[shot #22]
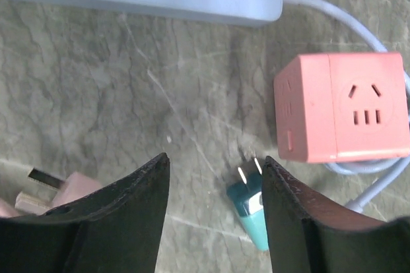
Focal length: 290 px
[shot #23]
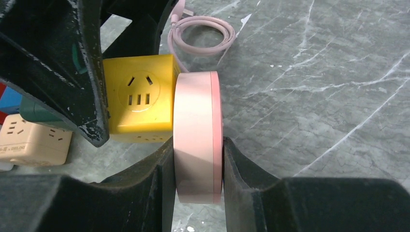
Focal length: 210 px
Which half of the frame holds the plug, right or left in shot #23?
Left
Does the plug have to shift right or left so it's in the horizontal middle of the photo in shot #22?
Left
